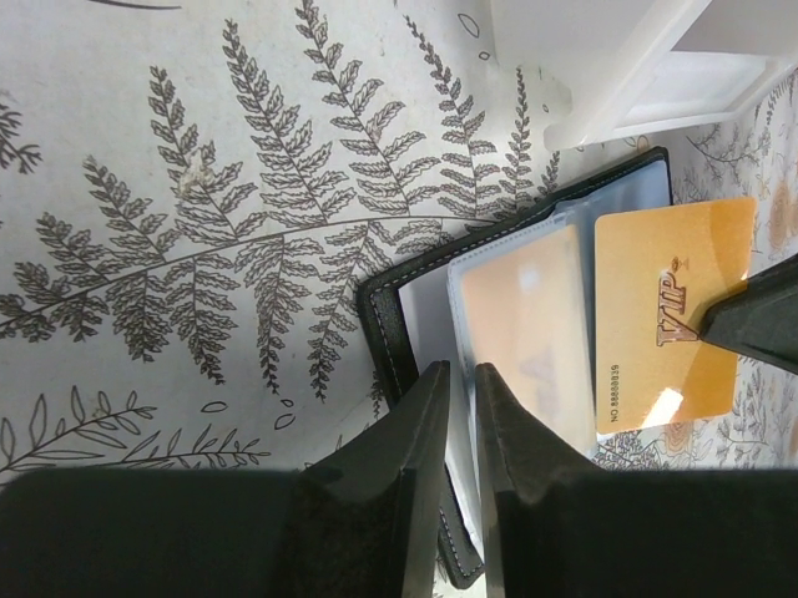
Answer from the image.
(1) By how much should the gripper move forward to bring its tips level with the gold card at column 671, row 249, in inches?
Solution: about 1.8 in
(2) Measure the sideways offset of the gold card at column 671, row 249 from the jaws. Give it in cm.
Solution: 6.8 cm to the right
